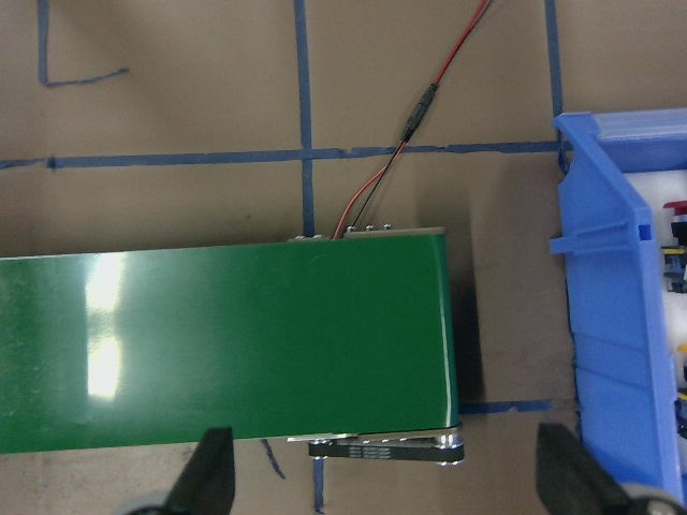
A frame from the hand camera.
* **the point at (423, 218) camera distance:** 18.2 in
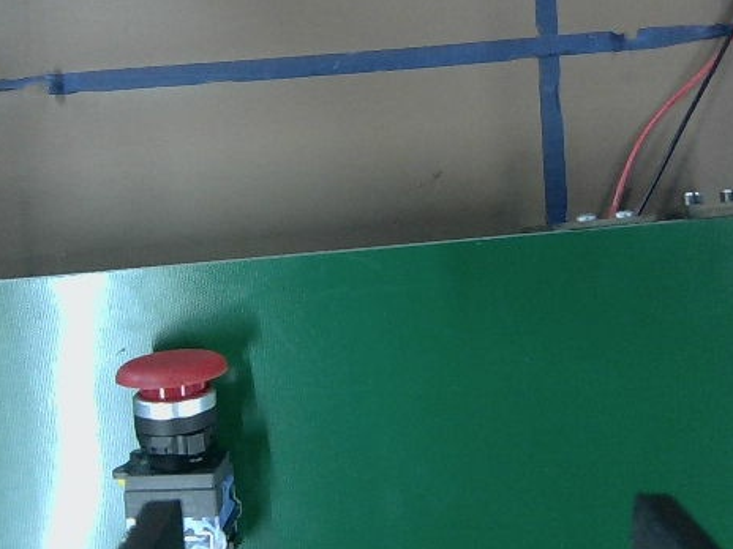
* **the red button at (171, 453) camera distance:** 10.5 in
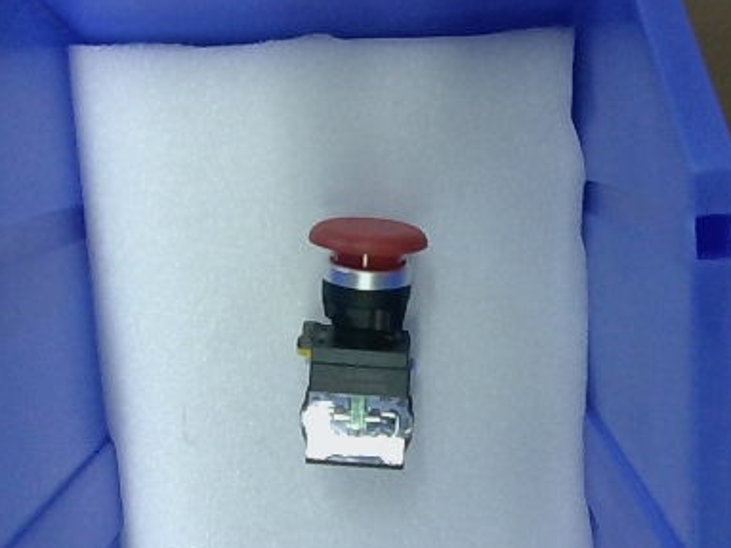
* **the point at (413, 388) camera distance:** 12.4 in
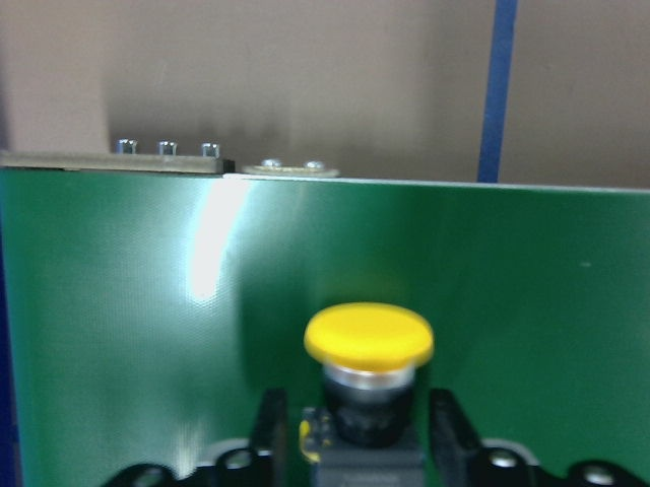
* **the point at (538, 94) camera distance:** 8.7 in
